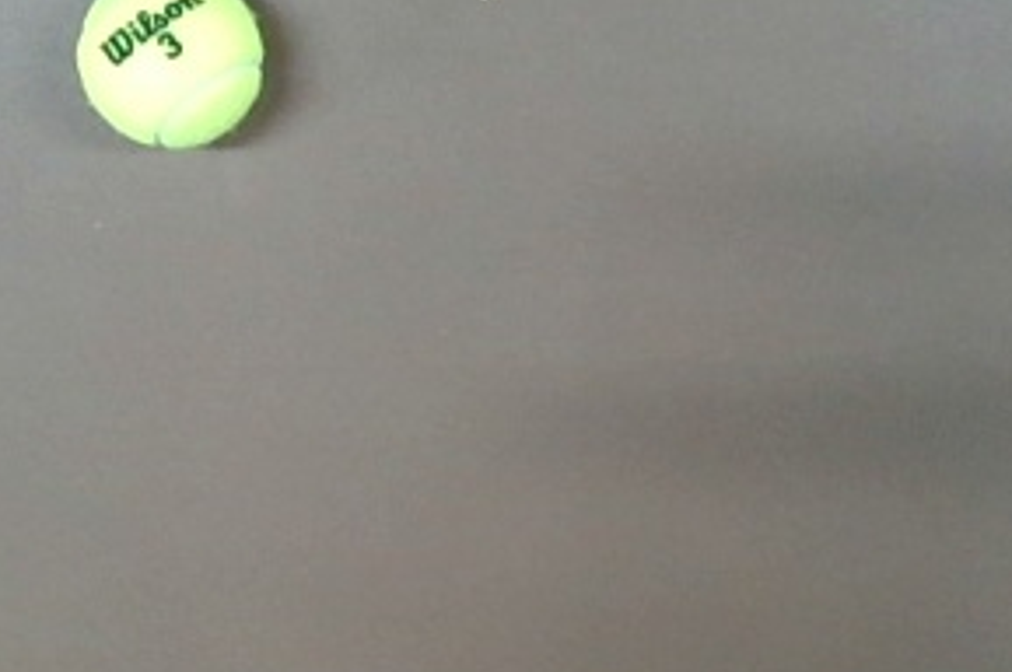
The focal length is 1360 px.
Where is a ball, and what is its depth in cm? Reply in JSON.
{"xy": [166, 43], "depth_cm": 48.8}
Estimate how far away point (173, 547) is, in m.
0.59
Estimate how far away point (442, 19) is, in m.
0.54
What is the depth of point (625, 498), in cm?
58.4
